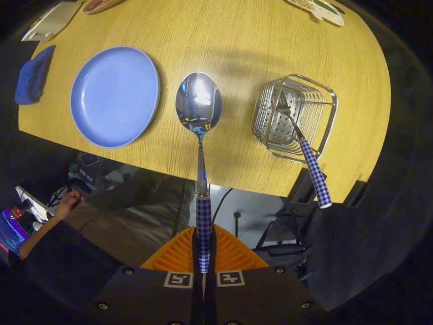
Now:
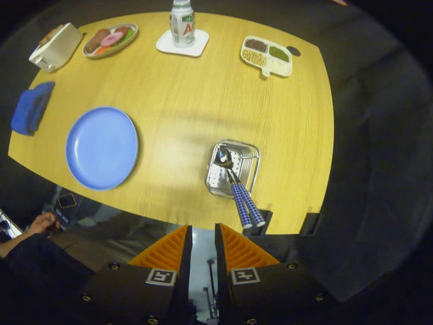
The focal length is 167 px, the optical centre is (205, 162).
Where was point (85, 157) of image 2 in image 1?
[95, 110]
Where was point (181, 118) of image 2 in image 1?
[217, 50]
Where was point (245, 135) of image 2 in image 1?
[302, 75]
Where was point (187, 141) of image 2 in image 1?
[225, 80]
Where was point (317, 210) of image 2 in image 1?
[366, 179]
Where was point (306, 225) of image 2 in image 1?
[352, 195]
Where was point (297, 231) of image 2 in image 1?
[342, 200]
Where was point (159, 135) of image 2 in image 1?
[188, 71]
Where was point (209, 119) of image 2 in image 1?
[254, 52]
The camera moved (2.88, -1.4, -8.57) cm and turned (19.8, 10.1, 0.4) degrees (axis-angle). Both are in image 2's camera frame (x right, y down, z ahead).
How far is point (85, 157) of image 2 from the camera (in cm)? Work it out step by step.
In image 1: (95, 110)
Lens distortion: too large to triangulate
Depth by eye ≈ 33.2 cm
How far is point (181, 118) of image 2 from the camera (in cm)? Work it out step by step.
In image 1: (217, 50)
Lens distortion: too large to triangulate
Depth by eye ≈ 35.5 cm
